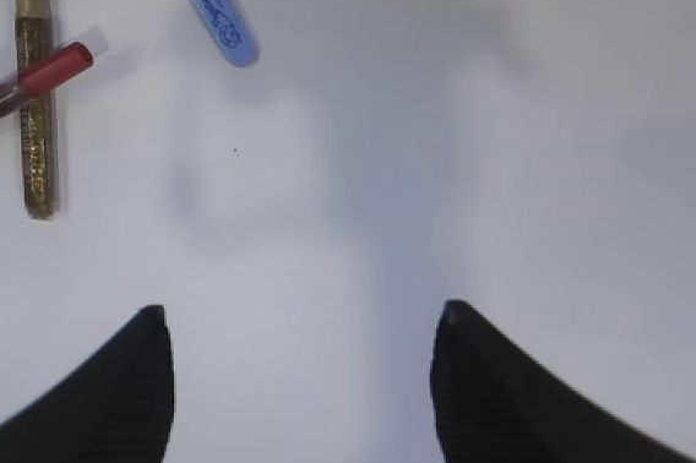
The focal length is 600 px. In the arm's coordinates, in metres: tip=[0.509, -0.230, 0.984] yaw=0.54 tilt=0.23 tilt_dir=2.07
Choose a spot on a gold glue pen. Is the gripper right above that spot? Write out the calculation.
Gold glue pen: pixel (32, 7)
Going straight down, the gripper lands at: (289, 170)
Error right in the image ≈ -0.122 m
Error up in the image ≈ 0.079 m
Image right, in the arm's axes = (cos(yaw), sin(yaw)) = (cos(0.54), sin(0.54)) = (0.858, 0.514)
Image up, in the arm's axes = (-sin(yaw), cos(yaw)) = (-0.514, 0.858)
Move = error right × image right + error up × image up = -0.122 × (0.858, 0.514) + 0.079 × (-0.514, 0.858) = (-0.145, 0.005) m
New position = tip + move = (0.509, -0.230) + (-0.145, 0.005) = (0.364, -0.225) m
Length of the move = √((-0.145)² + 0.005²) = 0.145 m
Lined up (within 0.02 m)? 0.145 ≥ 0.02, so no
